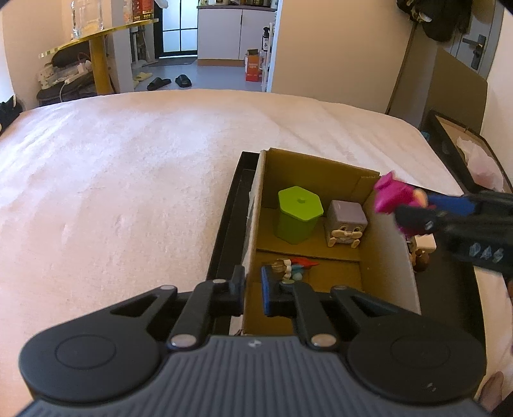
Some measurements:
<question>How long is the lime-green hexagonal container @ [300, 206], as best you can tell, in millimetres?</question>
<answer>70 mm</answer>
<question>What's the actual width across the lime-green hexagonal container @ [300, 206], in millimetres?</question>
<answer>45 mm</answer>
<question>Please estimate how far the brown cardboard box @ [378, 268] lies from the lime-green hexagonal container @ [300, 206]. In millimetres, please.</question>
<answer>118 mm</answer>
